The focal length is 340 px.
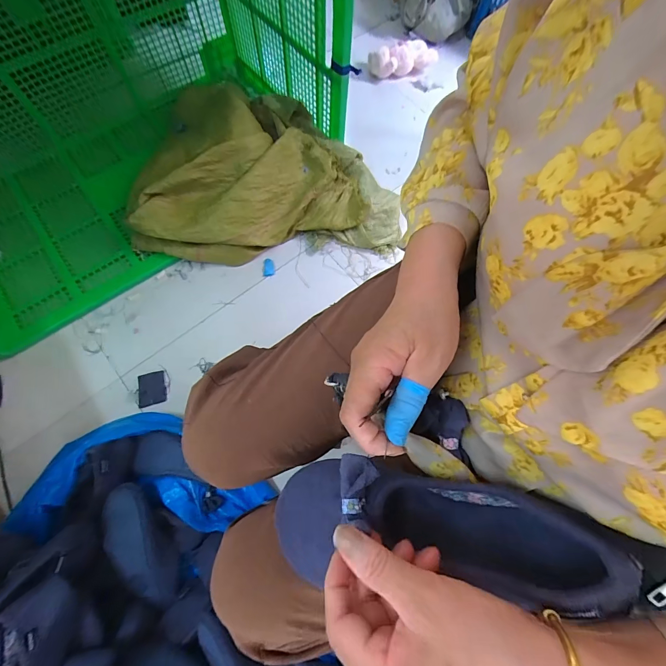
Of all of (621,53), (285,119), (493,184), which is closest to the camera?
(621,53)

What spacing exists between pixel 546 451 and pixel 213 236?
84.6cm

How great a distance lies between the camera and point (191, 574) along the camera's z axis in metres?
0.649

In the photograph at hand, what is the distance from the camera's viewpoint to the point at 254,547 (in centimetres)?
29.7

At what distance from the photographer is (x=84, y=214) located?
3.117 feet

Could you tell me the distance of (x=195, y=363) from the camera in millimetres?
837

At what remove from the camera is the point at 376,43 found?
1329mm

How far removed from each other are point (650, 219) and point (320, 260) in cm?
81.7

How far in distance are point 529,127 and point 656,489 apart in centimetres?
20.5

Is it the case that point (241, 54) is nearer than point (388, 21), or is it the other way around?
point (241, 54)

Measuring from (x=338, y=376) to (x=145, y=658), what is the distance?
65.5 cm

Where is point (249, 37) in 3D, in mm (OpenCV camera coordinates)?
(-253, -895, 1027)

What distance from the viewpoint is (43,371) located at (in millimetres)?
813

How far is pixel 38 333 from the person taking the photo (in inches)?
33.30

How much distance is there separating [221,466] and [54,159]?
46.25 inches

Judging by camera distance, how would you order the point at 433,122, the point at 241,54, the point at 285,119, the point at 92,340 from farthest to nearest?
1. the point at 241,54
2. the point at 285,119
3. the point at 92,340
4. the point at 433,122

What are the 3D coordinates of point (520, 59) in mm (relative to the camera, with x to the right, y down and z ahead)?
(106, -155, 192)

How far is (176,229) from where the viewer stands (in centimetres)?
85.0

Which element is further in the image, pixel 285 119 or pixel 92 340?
pixel 285 119

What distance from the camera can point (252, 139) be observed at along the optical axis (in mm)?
843

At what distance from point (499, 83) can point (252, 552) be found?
40.9 centimetres

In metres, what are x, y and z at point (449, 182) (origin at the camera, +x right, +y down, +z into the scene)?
(0.097, -0.125, 0.282)
